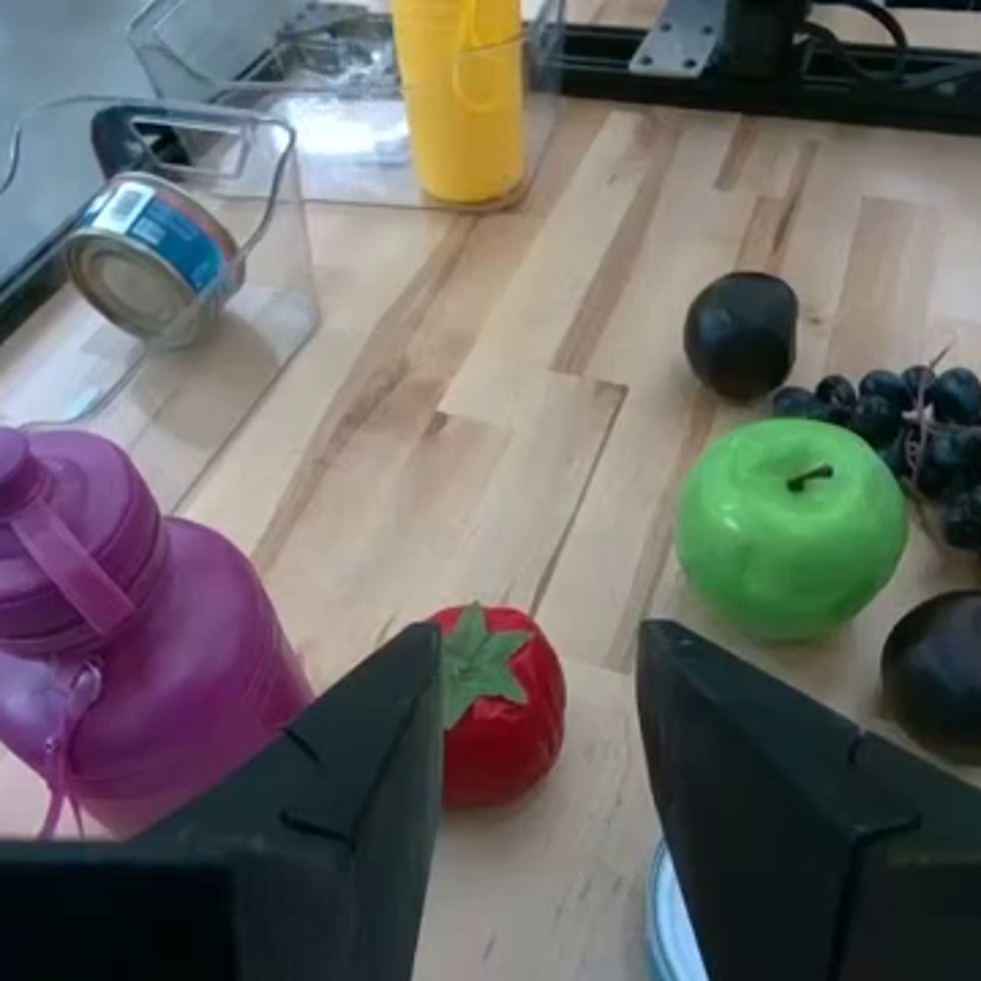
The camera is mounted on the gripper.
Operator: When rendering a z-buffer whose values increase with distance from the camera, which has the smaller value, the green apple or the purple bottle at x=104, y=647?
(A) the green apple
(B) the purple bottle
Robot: (B) the purple bottle
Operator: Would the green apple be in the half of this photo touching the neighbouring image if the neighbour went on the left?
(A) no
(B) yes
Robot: (A) no
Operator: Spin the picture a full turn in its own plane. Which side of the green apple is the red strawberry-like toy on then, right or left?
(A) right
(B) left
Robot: (B) left
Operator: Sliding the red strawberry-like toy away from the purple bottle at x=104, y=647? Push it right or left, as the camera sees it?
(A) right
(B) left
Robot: (A) right
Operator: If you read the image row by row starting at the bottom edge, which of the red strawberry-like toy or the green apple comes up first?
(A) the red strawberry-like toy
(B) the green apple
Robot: (A) the red strawberry-like toy
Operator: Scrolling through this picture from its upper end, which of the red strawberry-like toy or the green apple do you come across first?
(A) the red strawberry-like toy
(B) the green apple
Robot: (B) the green apple
